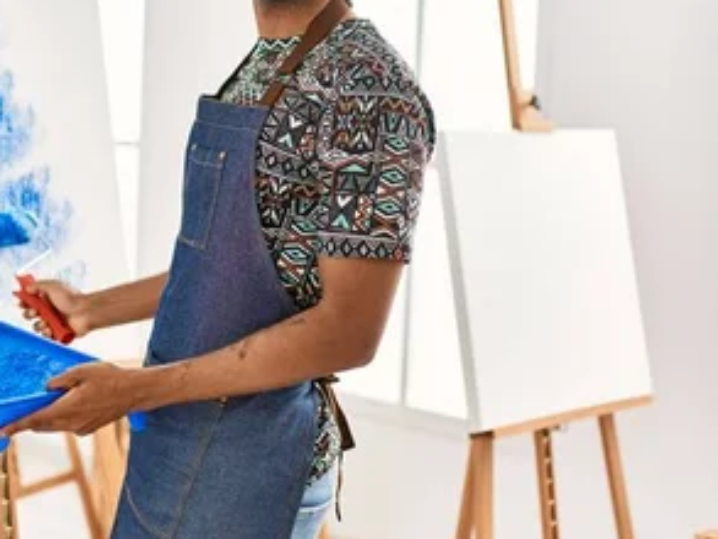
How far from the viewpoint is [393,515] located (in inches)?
157

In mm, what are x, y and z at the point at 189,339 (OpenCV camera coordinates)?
(-206, 85, 1591)

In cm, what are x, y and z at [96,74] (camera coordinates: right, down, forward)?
(-55, -41, 274)

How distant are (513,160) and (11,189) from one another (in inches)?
42.4

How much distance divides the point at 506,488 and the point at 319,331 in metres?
2.34

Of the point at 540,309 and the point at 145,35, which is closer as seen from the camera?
the point at 540,309

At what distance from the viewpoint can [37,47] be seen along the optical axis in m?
2.63

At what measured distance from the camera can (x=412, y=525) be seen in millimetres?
3931

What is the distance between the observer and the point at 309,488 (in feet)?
5.27

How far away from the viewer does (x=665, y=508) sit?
3.40m

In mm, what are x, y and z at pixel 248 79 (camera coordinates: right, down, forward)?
(-135, -233, 1598)

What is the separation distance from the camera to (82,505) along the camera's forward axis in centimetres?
437

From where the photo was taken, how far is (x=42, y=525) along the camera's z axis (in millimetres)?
4415

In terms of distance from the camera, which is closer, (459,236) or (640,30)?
(459,236)

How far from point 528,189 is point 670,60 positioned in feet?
2.28

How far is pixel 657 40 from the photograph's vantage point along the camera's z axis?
3.34m

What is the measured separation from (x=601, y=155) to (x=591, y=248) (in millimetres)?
239

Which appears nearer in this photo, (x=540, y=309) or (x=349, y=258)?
(x=349, y=258)

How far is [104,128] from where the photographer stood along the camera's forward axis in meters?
2.75

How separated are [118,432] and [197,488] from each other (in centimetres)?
183

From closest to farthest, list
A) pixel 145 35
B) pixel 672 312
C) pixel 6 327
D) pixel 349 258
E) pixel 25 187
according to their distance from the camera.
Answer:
pixel 349 258, pixel 6 327, pixel 25 187, pixel 672 312, pixel 145 35

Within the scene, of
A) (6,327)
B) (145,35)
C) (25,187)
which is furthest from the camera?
(145,35)

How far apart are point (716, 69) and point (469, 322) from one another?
1.03m
